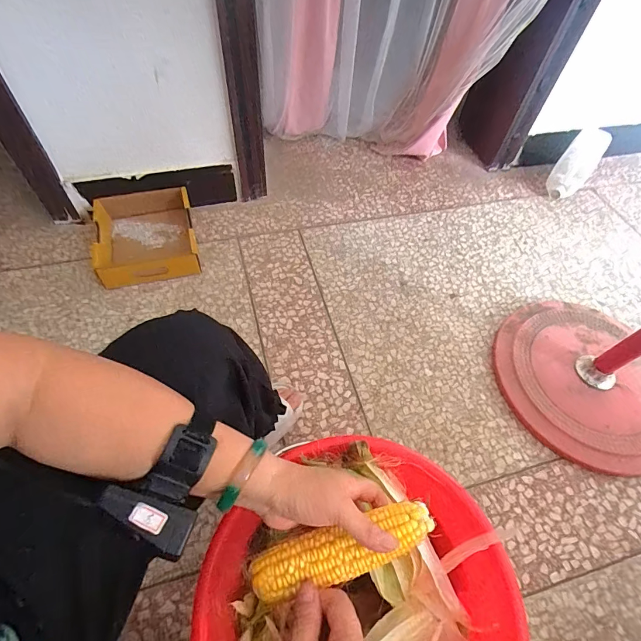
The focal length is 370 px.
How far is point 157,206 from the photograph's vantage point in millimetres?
1026

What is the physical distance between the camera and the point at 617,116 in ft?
3.911

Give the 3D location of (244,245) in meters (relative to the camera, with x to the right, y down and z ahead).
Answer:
(-0.204, -0.201, 1.005)

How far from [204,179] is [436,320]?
71.3cm

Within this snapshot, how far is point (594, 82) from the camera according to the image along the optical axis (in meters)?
1.059

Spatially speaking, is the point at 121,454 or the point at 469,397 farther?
the point at 469,397

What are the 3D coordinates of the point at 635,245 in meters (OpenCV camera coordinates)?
(0.915, -0.217, 1.083)

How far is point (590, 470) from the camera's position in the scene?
0.738m

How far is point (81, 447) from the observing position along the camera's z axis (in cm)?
26.7

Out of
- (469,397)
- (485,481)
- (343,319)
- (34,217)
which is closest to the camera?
(485,481)

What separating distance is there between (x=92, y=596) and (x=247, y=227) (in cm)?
88.0

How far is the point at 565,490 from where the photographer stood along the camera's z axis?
0.720 meters

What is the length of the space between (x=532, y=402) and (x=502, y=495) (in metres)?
0.210

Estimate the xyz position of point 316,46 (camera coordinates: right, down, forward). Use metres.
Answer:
(-0.010, -0.719, 0.979)

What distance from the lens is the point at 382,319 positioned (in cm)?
91.2

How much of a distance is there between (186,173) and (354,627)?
39.07 inches

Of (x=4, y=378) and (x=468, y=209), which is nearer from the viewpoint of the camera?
(x=4, y=378)

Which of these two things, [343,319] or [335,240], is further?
[335,240]

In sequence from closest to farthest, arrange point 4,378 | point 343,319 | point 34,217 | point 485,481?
point 4,378 < point 485,481 < point 343,319 < point 34,217

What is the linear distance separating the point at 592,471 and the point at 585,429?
79 mm

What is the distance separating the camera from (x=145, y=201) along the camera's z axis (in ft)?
3.299

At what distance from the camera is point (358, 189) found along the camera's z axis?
3.783 feet

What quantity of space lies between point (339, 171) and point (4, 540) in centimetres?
114.8
